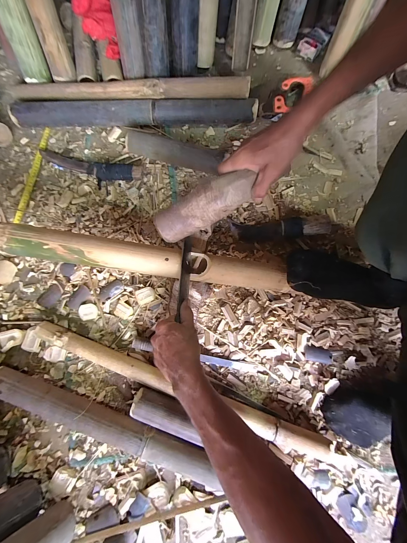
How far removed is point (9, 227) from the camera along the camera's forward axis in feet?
1.333

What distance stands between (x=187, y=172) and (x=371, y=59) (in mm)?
411

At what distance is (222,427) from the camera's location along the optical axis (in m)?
0.265

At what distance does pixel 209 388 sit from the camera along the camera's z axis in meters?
0.304

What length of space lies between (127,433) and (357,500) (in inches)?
19.13

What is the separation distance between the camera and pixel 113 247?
1.383 ft

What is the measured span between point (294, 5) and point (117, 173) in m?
0.641

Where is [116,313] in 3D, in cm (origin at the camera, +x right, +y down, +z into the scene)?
(-20.7, 10.0, 51.0)

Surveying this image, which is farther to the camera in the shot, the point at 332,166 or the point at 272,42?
the point at 272,42

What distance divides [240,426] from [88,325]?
1.314 ft

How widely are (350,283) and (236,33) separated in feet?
2.184

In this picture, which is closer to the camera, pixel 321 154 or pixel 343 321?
pixel 343 321

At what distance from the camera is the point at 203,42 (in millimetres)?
564

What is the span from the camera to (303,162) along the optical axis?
0.579 metres

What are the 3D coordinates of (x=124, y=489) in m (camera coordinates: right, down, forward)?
(-0.163, 0.449, 0.441)

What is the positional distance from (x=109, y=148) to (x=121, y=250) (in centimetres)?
36.2

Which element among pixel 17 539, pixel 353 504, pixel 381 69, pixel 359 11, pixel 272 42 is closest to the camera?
pixel 381 69

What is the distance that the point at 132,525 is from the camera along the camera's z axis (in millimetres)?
423

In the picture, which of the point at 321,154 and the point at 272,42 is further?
the point at 272,42

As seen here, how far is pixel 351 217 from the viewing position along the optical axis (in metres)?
0.549

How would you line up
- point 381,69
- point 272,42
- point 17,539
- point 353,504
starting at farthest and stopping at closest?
point 272,42 > point 353,504 > point 17,539 > point 381,69

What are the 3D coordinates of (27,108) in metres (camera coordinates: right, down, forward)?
(-0.459, -0.425, 0.557)

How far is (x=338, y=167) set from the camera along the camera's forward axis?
22.47 inches
